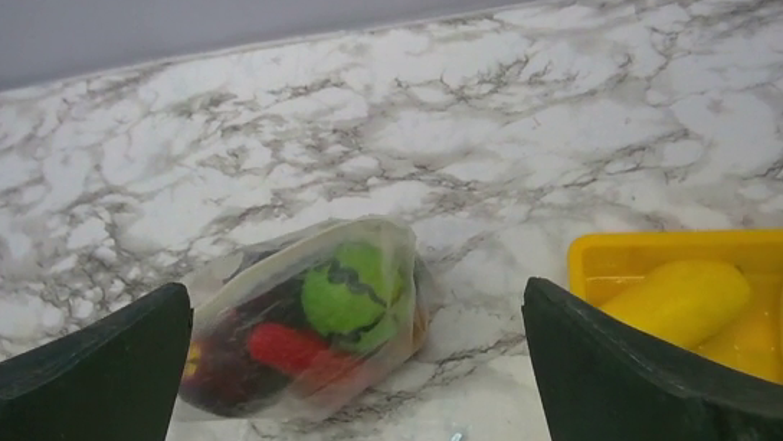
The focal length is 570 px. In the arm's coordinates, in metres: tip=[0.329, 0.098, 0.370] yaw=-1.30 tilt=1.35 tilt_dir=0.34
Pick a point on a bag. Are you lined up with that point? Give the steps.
Bag: pixel (314, 312)
Going straight down, the gripper lands at: (488, 434)
Offset right in the picture ≈ -0.101 m
Offset up in the picture ≈ 0.071 m
Picture right, in the arm's axes = (cos(yaw), sin(yaw)) = (cos(-1.30), sin(-1.30)) = (0.267, -0.964)
Picture up, in the arm's axes = (-sin(yaw), cos(yaw)) = (0.964, 0.267)
Move = offset right × picture right + offset up × picture up = -0.101 × (0.267, -0.964) + 0.071 × (0.964, 0.267) = (0.041, 0.116) m
Goal = tip + move = (0.329, 0.098) + (0.041, 0.116) = (0.370, 0.214) m
Distance to move = √(0.041² + 0.116²) = 0.123 m
Lined up (within 0.02 m)? 0.123 ≥ 0.02, so no
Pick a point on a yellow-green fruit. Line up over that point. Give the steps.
Yellow-green fruit: pixel (685, 300)
Going straight down, the gripper lands at: (488, 434)
Offset right in the picture ≈ 0.159 m
Offset up in the picture ≈ 0.083 m
Picture right, in the arm's axes = (cos(yaw), sin(yaw)) = (cos(-1.30), sin(-1.30)) = (0.267, -0.964)
Picture up, in the arm's axes = (-sin(yaw), cos(yaw)) = (0.964, 0.267)
Move = offset right × picture right + offset up × picture up = 0.159 × (0.267, -0.964) + 0.083 × (0.964, 0.267) = (0.122, -0.131) m
Goal = tip + move = (0.329, 0.098) + (0.122, -0.131) = (0.451, -0.033) m
Distance to move = √(0.122² + (-0.131)²) = 0.179 m
Lined up before moving (within 0.02 m)? 0.179 ≥ 0.02, so no
